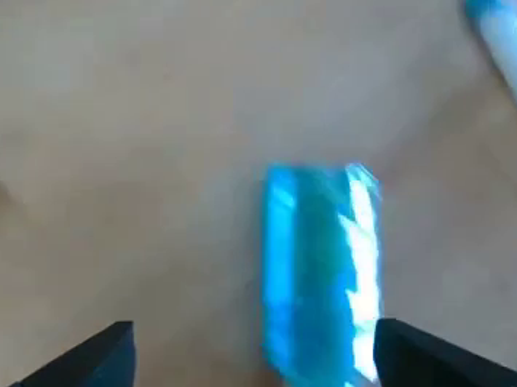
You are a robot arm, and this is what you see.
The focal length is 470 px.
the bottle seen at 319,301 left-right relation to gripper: right
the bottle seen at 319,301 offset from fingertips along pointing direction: 0.02 m
